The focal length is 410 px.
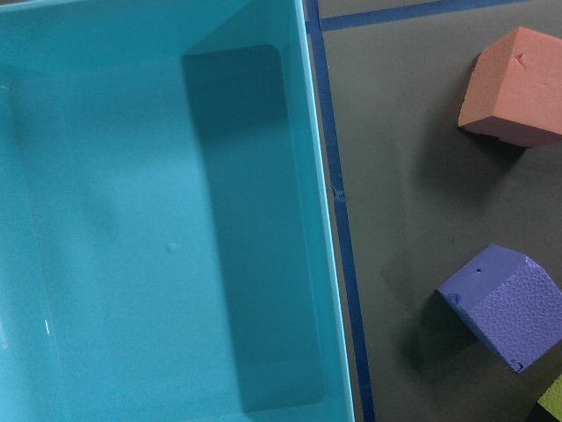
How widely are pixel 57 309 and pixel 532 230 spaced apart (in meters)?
0.403

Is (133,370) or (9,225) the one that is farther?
(133,370)

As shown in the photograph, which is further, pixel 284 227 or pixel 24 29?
pixel 284 227

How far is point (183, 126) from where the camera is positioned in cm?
32.9

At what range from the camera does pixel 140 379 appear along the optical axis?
1.144 feet

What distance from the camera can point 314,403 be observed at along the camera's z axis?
0.352 metres

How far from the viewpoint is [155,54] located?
31.5cm

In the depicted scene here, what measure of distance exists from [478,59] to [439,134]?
0.066 meters

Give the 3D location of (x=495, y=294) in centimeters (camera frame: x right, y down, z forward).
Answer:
(15.1, 5.7, 28.8)

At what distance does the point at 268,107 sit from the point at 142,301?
7.51 inches

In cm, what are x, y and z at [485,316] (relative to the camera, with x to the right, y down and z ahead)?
(14.5, 7.4, 29.0)

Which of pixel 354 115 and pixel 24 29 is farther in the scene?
pixel 354 115

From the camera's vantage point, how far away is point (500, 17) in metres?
0.323

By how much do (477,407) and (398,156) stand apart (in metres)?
0.229

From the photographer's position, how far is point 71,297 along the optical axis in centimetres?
34.1

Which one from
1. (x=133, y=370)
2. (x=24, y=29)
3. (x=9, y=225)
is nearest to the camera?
(x=24, y=29)

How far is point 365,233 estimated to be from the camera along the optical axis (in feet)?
1.112

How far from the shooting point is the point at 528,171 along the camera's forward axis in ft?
1.098

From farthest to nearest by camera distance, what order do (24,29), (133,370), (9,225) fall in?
(133,370) → (9,225) → (24,29)

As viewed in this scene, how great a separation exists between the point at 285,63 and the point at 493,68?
0.151 meters

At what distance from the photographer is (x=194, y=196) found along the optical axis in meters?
0.334

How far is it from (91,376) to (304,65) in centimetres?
30.7

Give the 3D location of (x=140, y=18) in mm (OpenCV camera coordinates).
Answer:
(-88, -121, 253)
